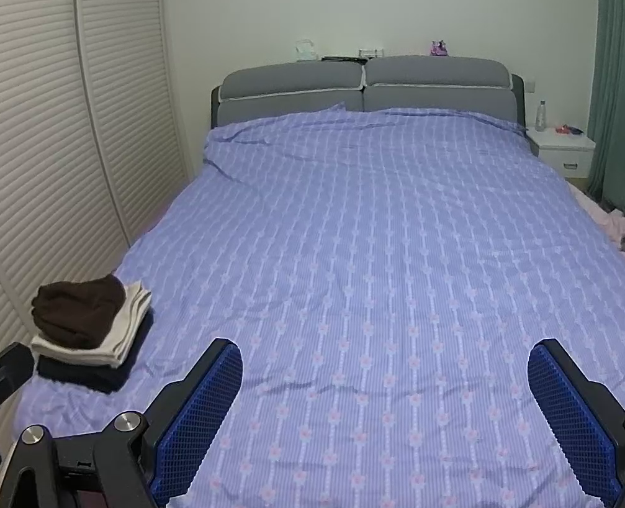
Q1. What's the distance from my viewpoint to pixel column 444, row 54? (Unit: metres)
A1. 2.05 m

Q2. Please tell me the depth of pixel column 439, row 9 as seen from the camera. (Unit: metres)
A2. 1.91 m

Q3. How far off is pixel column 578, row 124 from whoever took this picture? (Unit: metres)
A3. 2.08 m

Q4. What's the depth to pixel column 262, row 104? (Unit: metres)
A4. 2.15 m

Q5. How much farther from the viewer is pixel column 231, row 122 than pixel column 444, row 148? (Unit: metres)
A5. 0.54 m

